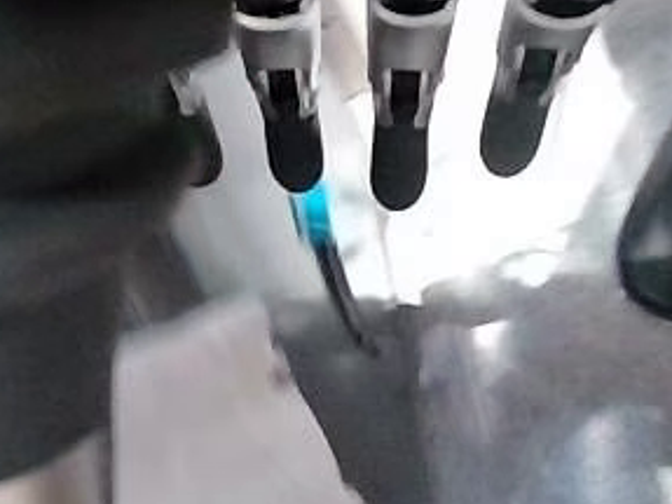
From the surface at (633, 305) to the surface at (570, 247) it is 57mm.
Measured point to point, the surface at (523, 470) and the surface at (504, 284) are 132mm apart.
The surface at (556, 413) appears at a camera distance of 515mm.
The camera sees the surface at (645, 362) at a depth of 505mm.
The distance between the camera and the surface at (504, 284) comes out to 529mm.
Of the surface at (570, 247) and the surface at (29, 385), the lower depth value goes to the surface at (29, 385).
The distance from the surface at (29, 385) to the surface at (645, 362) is 503mm.
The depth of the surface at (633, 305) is 507mm.
